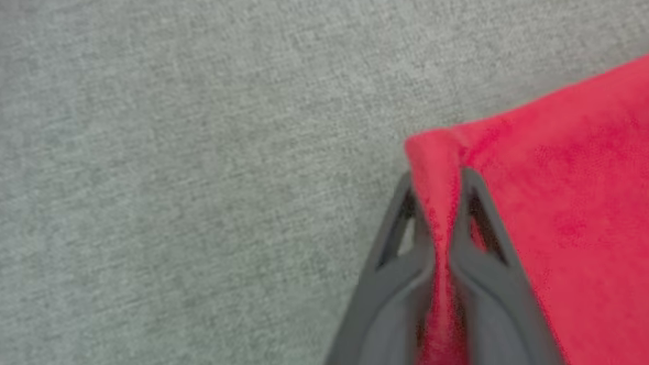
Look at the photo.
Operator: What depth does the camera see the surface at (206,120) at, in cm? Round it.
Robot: 13 cm from the camera.
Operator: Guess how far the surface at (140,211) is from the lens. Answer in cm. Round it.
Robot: 13 cm or so.
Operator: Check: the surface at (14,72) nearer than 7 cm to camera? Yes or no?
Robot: no
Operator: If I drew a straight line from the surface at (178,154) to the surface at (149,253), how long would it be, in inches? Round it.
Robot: My estimate is 1 in.
